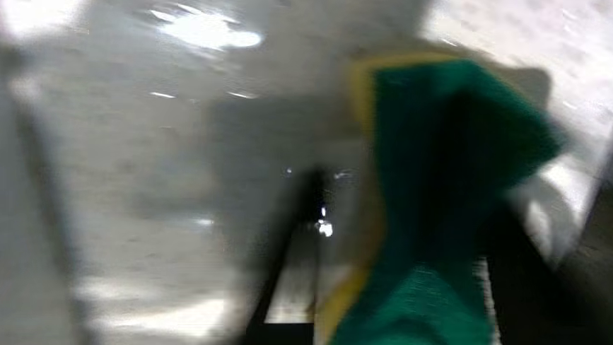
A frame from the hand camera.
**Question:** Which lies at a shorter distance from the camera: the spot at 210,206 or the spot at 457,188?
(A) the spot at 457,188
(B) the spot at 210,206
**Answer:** A

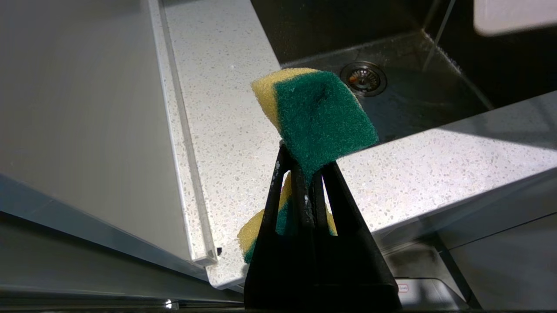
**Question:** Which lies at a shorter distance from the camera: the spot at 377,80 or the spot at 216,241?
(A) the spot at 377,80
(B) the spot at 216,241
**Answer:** B

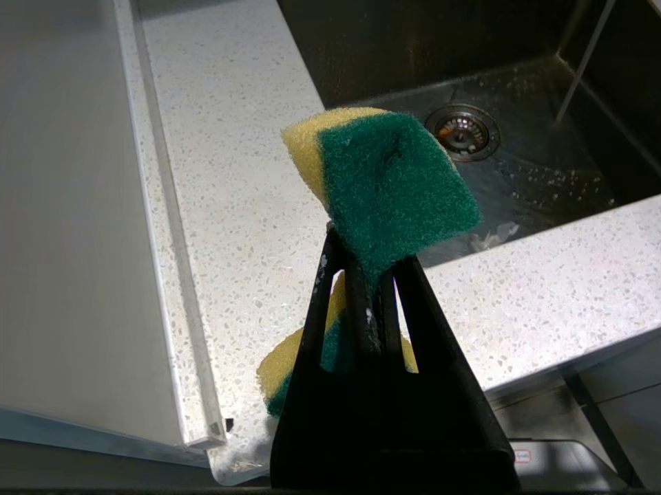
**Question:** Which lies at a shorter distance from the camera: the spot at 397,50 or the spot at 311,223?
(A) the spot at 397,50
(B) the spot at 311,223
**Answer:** B

